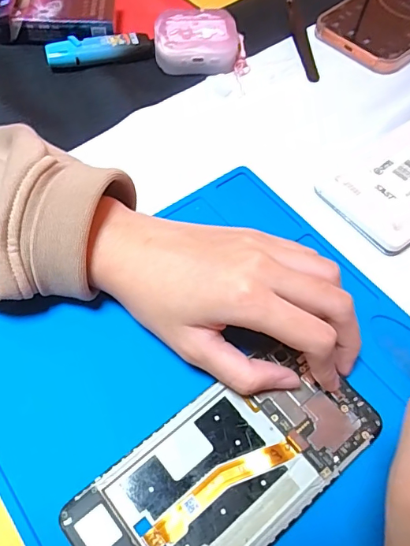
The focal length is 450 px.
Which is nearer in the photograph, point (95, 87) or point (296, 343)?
point (296, 343)

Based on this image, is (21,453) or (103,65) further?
(103,65)

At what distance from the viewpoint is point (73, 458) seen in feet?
0.69

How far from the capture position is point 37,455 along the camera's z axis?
21.2 centimetres

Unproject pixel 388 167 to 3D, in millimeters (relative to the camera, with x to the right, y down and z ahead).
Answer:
(122, -70, 314)

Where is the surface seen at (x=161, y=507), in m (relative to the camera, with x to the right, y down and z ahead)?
(-0.021, 0.108, 0.202)

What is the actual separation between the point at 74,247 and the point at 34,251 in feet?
0.07

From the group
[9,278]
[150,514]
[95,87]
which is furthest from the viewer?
[95,87]

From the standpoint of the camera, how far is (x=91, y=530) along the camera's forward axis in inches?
7.47

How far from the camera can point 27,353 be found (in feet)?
0.79

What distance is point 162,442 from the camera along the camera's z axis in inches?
8.44

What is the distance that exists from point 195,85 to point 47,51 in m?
0.12

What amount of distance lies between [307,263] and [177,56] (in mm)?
222

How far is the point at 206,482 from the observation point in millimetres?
208

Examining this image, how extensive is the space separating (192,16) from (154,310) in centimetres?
26.4

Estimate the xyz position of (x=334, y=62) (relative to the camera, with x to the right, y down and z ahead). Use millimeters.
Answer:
(106, -174, 388)

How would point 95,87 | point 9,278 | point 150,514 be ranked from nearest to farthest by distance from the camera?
point 150,514 < point 9,278 < point 95,87

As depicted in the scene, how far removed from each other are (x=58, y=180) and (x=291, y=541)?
0.677 ft

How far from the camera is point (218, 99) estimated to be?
353 millimetres

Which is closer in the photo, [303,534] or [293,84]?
[303,534]

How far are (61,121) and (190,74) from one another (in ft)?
0.36

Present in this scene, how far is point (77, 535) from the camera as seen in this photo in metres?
0.19

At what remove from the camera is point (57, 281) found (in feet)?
0.76
